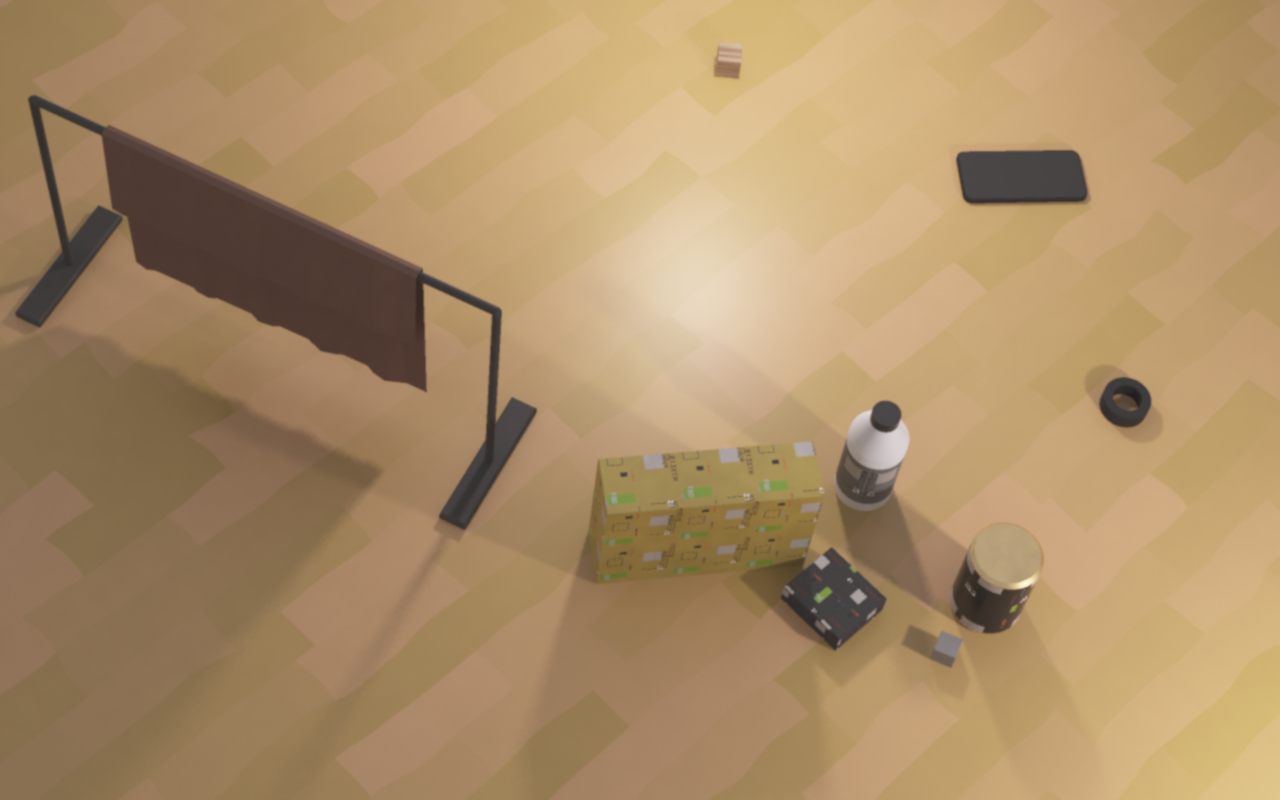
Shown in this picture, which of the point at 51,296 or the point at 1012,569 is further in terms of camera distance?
the point at 51,296

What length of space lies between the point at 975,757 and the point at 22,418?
3.381 ft

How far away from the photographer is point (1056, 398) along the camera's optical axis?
2.541 metres

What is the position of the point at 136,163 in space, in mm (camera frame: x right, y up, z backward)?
(-486, 228, -2267)

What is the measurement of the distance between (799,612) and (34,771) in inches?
30.04

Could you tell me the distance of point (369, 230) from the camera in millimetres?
2582

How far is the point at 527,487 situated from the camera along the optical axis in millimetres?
2431

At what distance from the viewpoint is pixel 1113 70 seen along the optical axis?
9.148 feet

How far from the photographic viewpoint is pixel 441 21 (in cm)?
274.3

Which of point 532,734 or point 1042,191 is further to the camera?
point 1042,191

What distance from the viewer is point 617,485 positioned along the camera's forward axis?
7.449ft

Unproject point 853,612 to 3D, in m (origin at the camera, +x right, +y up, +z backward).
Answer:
(0.214, -0.213, -2.356)

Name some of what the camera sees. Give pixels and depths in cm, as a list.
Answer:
- cube [946,649]: 234.8 cm
- phone [1021,176]: 268.4 cm

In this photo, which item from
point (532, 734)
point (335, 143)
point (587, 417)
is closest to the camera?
point (532, 734)

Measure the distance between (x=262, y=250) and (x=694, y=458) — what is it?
18.40 inches

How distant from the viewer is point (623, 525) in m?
2.277

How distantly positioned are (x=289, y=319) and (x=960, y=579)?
734 mm

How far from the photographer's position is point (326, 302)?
2.307 m
